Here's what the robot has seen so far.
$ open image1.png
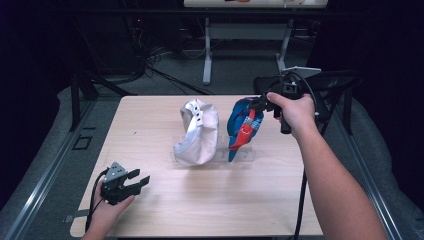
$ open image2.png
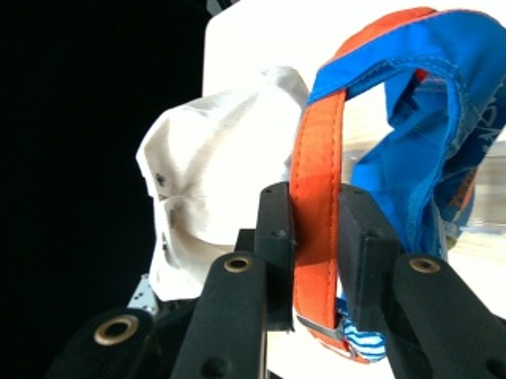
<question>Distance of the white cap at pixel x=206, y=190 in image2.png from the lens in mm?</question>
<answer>237 mm</answer>
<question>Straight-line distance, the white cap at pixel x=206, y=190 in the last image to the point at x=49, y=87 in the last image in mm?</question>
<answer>1096 mm</answer>
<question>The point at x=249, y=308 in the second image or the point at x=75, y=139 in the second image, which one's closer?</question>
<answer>the point at x=249, y=308 in the second image</answer>
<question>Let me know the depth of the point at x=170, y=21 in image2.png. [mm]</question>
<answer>1408 mm</answer>
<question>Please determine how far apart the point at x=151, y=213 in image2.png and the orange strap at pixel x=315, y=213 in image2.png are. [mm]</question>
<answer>1274 mm</answer>
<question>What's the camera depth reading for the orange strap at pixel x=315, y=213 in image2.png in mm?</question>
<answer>104 mm</answer>
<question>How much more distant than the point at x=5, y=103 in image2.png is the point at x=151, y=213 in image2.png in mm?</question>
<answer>281 mm</answer>
